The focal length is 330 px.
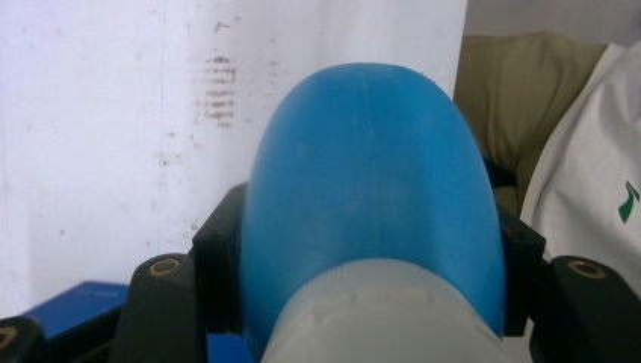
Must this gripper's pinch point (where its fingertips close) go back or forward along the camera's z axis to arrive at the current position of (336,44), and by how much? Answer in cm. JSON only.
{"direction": "forward", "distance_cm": 21.2}

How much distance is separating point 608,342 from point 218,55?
0.354 meters

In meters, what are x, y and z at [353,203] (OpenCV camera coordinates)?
(0.007, 0.005, 0.071)

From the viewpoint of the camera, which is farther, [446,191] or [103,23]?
[103,23]

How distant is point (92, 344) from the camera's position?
6.5cm

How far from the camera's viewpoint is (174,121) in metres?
0.345

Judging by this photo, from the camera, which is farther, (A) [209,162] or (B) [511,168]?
(B) [511,168]

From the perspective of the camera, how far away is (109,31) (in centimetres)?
33.6

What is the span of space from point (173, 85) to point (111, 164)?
0.112 m

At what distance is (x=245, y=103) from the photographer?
338 millimetres

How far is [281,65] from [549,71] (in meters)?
0.329

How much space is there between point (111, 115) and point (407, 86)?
36.2 centimetres

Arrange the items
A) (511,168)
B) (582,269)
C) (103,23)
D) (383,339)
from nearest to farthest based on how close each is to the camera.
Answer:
(383,339), (582,269), (103,23), (511,168)

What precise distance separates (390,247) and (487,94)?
0.433m

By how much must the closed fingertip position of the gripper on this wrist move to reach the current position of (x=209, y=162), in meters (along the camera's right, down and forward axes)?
(-0.128, -0.027, 0.236)

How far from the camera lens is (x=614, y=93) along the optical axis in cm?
34.8

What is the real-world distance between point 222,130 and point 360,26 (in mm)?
175

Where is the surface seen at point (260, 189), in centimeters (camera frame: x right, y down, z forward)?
(-1.4, 0.2, 8.1)

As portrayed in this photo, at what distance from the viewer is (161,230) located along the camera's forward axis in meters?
0.363

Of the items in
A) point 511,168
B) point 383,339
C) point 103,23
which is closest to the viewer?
point 383,339

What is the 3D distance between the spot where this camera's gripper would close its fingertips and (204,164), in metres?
0.273

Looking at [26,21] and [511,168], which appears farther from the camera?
[511,168]

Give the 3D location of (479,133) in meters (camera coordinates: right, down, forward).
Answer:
(0.227, -0.067, 0.461)

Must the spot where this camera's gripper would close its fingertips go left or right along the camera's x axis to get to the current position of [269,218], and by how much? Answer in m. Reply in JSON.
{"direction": "left", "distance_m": 0.022}

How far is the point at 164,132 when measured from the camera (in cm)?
34.7

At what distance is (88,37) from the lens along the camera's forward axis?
33.8 cm

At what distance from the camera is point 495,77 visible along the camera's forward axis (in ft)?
1.371
